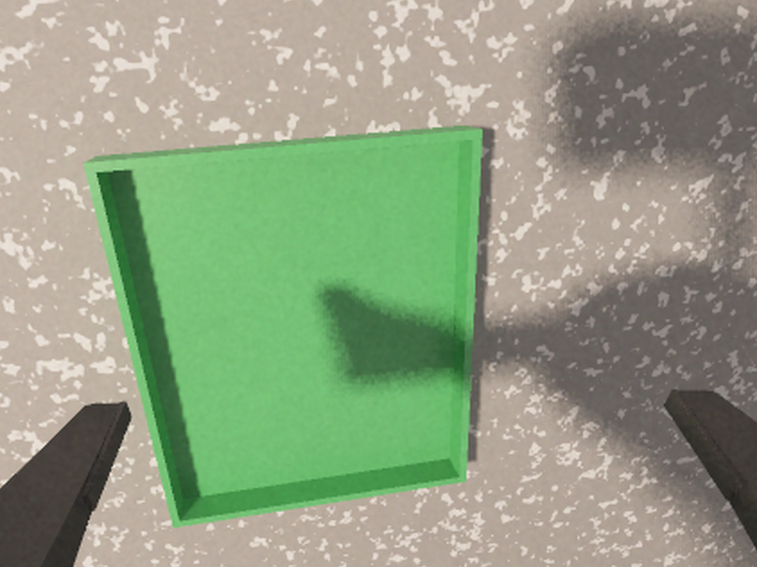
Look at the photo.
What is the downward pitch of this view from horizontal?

65°

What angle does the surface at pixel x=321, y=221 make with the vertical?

90°

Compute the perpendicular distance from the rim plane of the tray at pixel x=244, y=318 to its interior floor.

0.012 metres

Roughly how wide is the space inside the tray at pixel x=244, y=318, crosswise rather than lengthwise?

0.116 metres

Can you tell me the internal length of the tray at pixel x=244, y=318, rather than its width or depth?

0.137 metres

